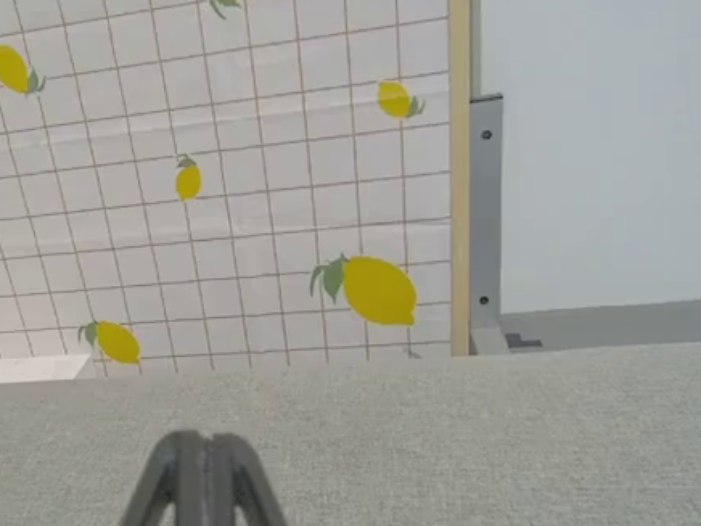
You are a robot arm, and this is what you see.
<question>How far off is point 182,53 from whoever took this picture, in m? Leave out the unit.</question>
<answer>0.859</answer>
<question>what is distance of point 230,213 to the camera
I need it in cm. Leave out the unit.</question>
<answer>91.7</answer>
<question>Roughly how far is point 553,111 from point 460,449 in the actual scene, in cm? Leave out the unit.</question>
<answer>76.8</answer>
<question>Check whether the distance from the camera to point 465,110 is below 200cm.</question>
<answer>yes</answer>
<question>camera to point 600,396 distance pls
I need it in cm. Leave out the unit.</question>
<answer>39.7</answer>
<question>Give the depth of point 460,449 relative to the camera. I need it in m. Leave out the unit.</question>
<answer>0.354</answer>
